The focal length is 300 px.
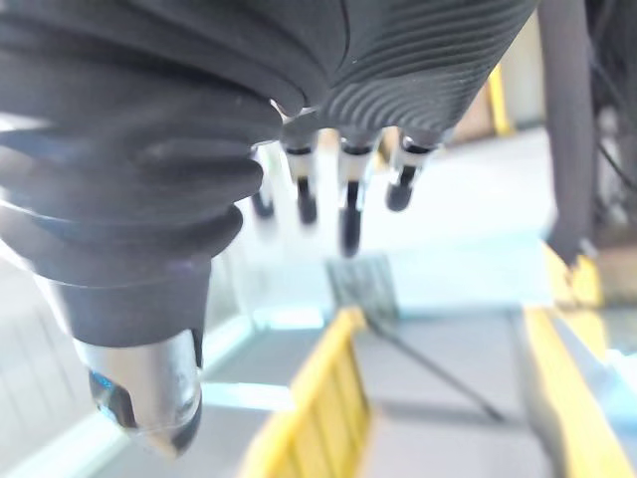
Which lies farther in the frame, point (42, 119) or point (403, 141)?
point (403, 141)

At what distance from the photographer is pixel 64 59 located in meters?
0.037

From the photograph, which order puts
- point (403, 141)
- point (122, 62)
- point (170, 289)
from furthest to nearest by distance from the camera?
point (403, 141) > point (170, 289) > point (122, 62)

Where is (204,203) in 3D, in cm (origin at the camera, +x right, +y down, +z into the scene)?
(-2.2, -1.0, 6.4)

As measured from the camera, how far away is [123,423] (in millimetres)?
85

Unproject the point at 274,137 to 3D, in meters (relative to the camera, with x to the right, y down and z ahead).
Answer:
(-0.009, -0.028, 0.073)

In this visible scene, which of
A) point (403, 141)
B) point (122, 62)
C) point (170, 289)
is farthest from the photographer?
point (403, 141)

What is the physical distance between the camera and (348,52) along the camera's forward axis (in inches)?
2.62

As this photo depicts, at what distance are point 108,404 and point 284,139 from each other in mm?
116

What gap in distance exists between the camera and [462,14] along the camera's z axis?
6.6cm

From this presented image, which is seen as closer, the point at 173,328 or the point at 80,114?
the point at 80,114

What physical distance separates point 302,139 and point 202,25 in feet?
0.292

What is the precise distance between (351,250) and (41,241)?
19.7 centimetres

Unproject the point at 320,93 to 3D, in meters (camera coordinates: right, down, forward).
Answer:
(0.002, -0.037, 0.071)

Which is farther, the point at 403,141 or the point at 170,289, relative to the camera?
the point at 403,141

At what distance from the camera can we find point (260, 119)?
0.062m

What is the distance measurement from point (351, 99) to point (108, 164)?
2.70 inches

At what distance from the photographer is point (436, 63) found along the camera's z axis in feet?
0.251

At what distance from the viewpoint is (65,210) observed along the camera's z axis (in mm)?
49

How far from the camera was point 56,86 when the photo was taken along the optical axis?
0.038 meters

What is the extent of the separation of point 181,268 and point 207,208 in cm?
1.4

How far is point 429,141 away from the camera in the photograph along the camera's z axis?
0.134 m

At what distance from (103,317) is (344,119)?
0.293 feet
